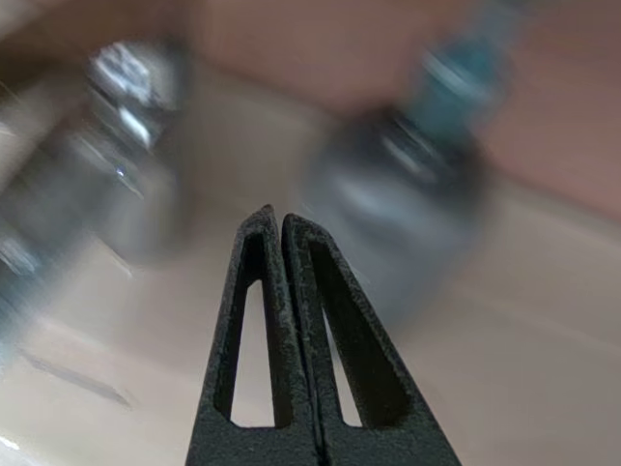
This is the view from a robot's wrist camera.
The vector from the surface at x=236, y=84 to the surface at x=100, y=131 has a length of eight centimetres.
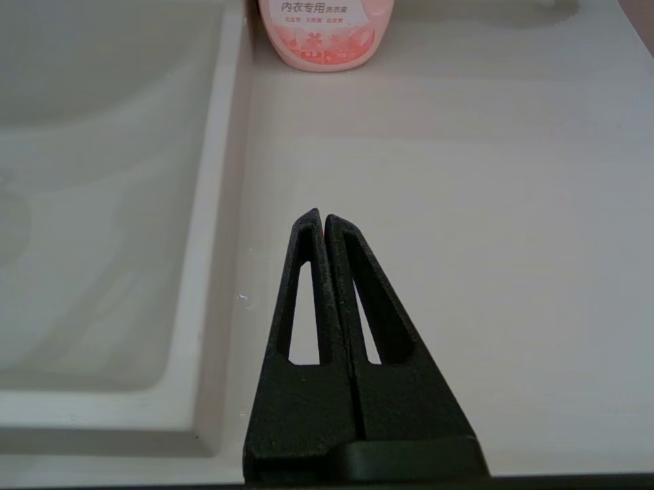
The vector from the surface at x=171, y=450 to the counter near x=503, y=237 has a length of twenty-five centimetres.
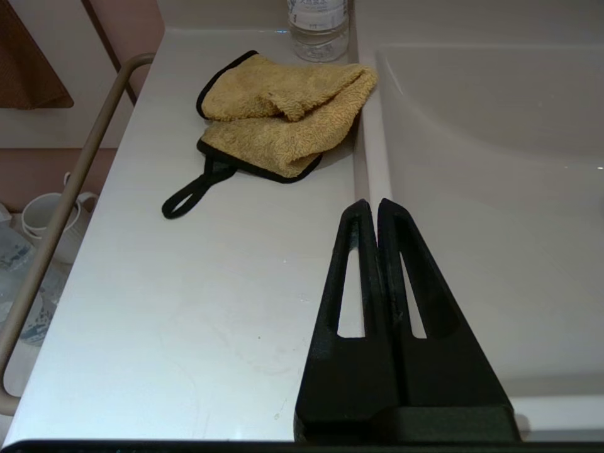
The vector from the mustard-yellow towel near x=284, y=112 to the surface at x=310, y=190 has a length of seven centimetres.
